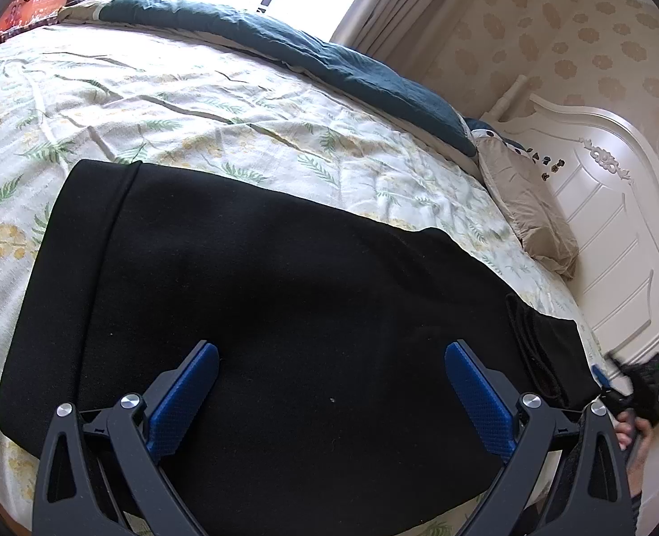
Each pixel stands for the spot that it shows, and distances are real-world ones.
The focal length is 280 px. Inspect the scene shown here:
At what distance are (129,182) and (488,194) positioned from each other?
85.9 centimetres

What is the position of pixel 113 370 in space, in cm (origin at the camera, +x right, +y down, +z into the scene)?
(-8.3, 4.0, 7.6)

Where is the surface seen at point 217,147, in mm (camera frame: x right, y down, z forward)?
(-98, -104, 209)

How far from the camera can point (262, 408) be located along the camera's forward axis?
100mm

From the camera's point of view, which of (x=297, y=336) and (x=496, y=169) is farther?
(x=496, y=169)

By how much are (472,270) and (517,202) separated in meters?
0.546

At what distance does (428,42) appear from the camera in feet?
3.600

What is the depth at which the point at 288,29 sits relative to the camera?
54.7 cm

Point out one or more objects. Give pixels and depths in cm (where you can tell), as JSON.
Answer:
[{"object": "dark teal duvet", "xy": [311, 47], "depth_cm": 56.3}, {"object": "beige pillow", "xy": [525, 212], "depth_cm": 59.1}, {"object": "floral bedsheet", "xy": [153, 109], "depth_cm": 19.9}, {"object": "white headboard", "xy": [610, 208]}]

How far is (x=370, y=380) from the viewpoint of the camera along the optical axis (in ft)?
0.424

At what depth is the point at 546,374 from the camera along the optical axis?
20.5 centimetres

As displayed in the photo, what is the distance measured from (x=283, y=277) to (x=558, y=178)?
1.191 m

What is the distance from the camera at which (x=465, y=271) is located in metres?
0.256

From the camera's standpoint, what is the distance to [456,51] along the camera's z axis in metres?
1.106

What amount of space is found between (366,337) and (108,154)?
219 millimetres

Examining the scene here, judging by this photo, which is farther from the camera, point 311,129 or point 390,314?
point 311,129

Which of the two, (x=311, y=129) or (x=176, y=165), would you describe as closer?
(x=176, y=165)

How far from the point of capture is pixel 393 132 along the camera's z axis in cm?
58.3
